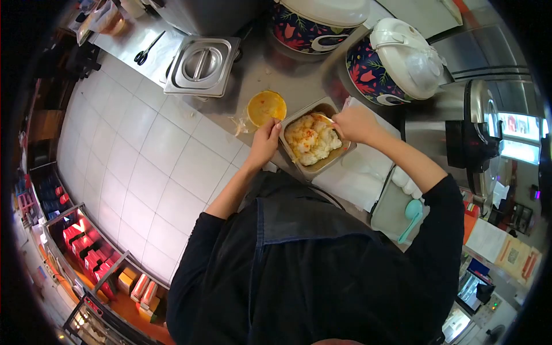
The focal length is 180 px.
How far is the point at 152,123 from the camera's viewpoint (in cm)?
117.1

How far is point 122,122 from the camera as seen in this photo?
1357mm

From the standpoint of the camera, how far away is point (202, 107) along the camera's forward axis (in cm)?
44.5

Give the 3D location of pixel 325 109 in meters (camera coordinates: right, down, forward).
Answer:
(0.116, -0.183, 0.442)

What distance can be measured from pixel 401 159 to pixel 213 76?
1.448ft

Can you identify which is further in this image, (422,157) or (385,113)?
(385,113)

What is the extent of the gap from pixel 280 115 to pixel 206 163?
102.8 cm

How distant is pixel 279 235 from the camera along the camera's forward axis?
0.213m

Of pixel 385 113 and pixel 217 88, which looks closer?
pixel 217 88

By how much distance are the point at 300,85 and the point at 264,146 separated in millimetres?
416

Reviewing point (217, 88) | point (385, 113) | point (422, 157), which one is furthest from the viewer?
point (385, 113)

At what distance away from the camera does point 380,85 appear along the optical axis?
37.5 cm

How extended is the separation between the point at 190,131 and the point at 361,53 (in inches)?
50.84

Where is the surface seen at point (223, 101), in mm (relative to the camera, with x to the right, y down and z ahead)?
(-191, -247, 515)

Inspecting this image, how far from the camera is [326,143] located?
0.469 meters

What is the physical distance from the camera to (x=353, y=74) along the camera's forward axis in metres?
0.441

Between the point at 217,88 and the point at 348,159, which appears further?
the point at 348,159

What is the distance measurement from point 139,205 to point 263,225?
1.755m

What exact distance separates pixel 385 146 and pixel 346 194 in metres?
0.272

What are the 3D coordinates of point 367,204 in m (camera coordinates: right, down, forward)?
(0.297, 0.094, 0.563)

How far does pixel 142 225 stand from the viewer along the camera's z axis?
52.55 inches

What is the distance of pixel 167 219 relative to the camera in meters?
1.348

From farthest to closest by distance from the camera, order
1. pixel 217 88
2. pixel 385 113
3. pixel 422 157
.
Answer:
pixel 385 113 > pixel 217 88 > pixel 422 157
